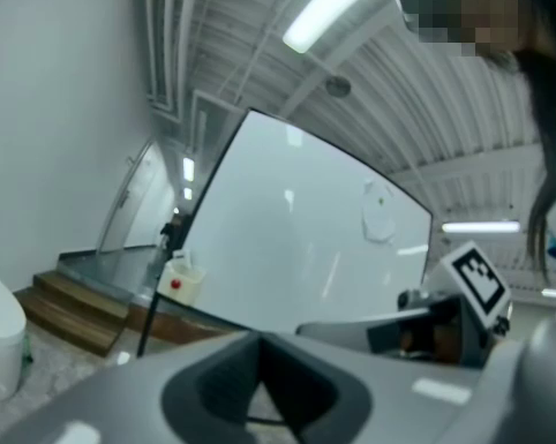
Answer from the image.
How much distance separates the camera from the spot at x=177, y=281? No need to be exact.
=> 0.4 m.
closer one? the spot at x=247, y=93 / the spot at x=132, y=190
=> The spot at x=247, y=93.
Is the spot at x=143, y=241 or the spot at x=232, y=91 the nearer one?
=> The spot at x=232, y=91.
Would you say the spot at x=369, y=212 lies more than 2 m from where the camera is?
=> No.
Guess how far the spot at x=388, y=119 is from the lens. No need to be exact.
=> 1.6 m.
